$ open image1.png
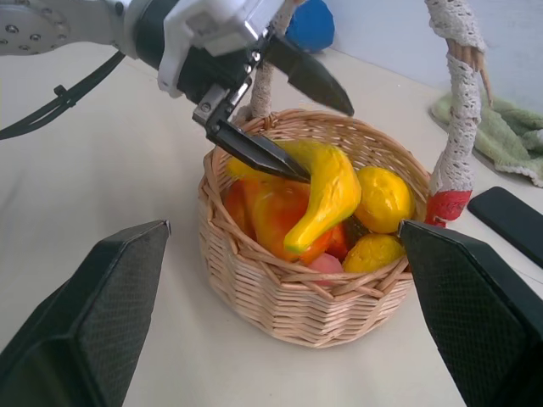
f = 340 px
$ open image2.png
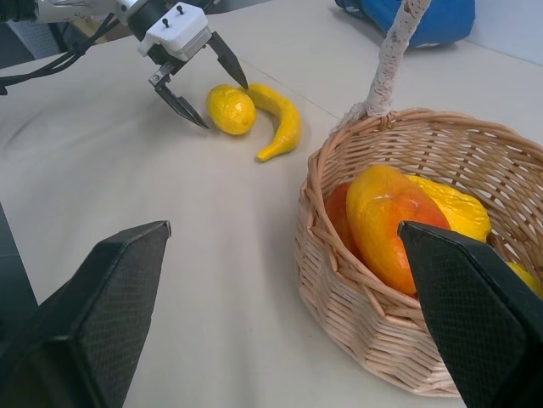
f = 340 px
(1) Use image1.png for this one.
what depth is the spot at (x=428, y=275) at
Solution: about 8.5 cm
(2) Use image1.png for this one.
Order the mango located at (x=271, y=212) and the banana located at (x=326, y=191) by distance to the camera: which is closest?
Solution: the banana
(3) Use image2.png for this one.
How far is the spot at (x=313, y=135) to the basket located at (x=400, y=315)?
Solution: about 28.9 cm
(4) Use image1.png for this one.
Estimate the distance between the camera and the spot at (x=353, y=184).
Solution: about 20.7 cm
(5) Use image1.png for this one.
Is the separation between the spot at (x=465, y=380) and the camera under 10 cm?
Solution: yes
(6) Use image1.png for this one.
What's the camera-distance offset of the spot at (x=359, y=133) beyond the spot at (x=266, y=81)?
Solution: about 5.5 cm
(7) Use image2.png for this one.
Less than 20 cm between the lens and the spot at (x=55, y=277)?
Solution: no
